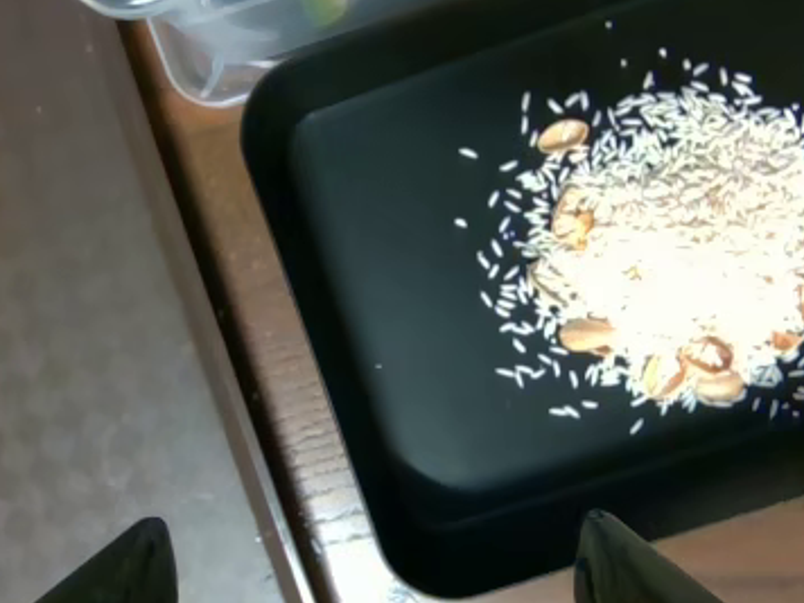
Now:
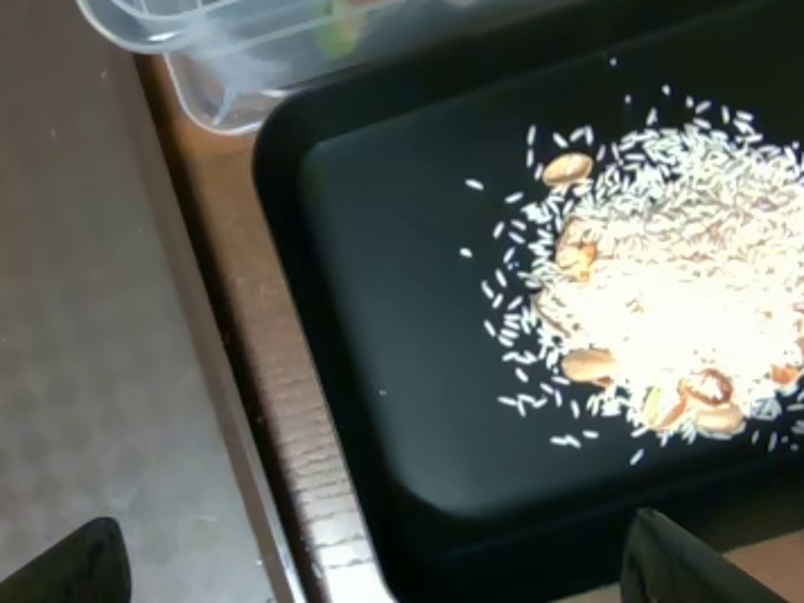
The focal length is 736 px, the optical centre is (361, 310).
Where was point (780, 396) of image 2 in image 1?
[781, 362]
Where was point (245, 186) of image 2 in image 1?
[234, 159]
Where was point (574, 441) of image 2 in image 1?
[573, 412]
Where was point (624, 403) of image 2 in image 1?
[623, 372]
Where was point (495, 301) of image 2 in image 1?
[491, 272]
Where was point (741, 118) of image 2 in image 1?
[740, 80]
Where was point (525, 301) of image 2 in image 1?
[521, 271]
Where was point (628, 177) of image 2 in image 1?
[625, 142]
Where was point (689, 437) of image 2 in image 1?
[690, 405]
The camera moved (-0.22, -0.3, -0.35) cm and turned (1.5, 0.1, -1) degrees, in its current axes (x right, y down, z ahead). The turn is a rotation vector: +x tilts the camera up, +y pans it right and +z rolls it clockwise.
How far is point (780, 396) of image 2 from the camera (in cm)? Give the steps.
In image 1: (781, 362)
Lens distortion: small
With the camera's turn undone = (781, 362) rotated by (-1.5, -0.1, 1) degrees = (779, 389)
Disparity in y = 389 - 396 = -7 px, too small to triangulate
Depth ≈ 27.4 cm
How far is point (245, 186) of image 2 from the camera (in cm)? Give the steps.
In image 1: (234, 159)
Lens distortion: small
With the camera's turn undone = (234, 159) rotated by (-1.5, -0.1, 1) degrees = (236, 177)
Disparity in x = 236 - 245 = -9 px, too small to triangulate
Depth ≈ 28.1 cm
